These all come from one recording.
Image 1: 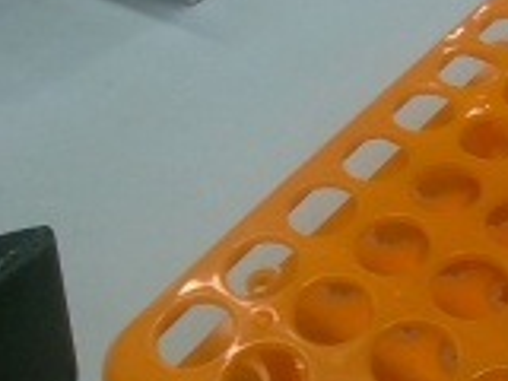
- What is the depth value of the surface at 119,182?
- ~28.3 cm
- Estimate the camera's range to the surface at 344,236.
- ~16.7 cm
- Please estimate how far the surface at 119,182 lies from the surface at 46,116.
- ~6.7 cm
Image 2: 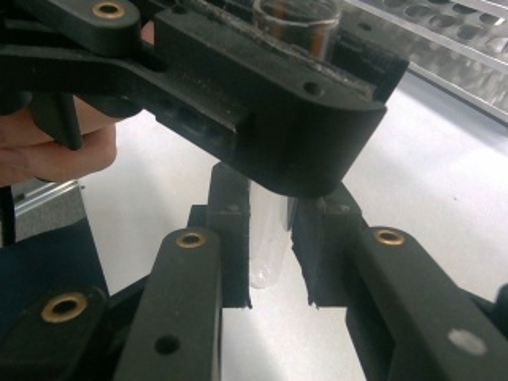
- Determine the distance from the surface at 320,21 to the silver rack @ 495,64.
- ~21.5 cm
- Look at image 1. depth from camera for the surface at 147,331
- ~16.2 cm
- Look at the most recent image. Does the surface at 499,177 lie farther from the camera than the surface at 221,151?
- yes
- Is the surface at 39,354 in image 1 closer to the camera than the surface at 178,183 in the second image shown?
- yes
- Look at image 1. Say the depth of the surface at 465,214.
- ~16.3 cm
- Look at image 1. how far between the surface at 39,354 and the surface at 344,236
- ~9.7 cm
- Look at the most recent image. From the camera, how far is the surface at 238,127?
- ~6.1 cm
